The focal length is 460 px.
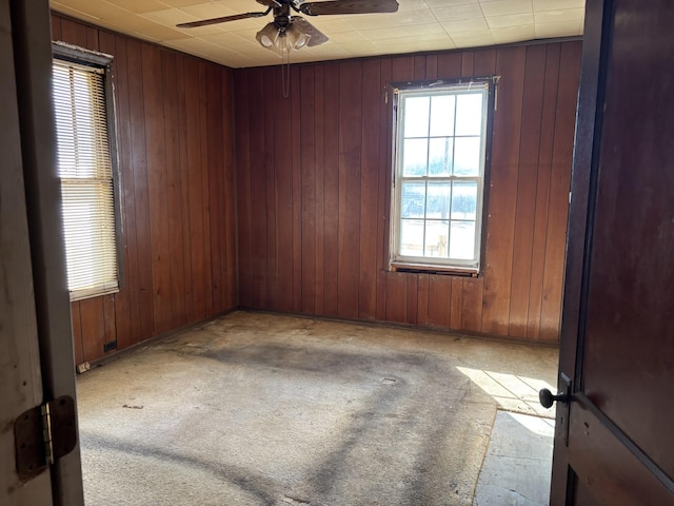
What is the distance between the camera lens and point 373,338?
4.33 m

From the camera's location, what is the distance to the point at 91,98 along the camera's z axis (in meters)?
3.44

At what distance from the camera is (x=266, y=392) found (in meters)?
3.19

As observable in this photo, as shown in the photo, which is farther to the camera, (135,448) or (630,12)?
(135,448)

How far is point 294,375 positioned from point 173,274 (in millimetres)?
1638

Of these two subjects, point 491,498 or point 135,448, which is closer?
point 491,498

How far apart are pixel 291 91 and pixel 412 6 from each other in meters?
1.89

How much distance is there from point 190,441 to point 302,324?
2.30m

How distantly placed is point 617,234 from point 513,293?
3.46 m

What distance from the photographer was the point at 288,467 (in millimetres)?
2328

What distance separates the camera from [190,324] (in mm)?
4578

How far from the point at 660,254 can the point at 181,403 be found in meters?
2.89

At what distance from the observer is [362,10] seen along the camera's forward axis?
253cm

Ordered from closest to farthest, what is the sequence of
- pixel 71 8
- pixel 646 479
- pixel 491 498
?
1. pixel 646 479
2. pixel 491 498
3. pixel 71 8

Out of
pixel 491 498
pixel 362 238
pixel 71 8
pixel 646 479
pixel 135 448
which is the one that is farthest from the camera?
pixel 362 238

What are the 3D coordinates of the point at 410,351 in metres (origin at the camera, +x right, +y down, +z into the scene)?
(0.63, 0.85, 3.99)

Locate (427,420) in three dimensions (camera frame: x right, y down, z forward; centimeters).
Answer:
(55, 101, 281)

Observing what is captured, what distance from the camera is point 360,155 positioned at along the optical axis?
453 cm

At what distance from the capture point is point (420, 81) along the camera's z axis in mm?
4234

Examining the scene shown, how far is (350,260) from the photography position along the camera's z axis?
15.6 ft

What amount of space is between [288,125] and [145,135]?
1442 millimetres

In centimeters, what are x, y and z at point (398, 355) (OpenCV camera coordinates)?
(52, 86, 389)

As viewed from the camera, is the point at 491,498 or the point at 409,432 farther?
the point at 409,432
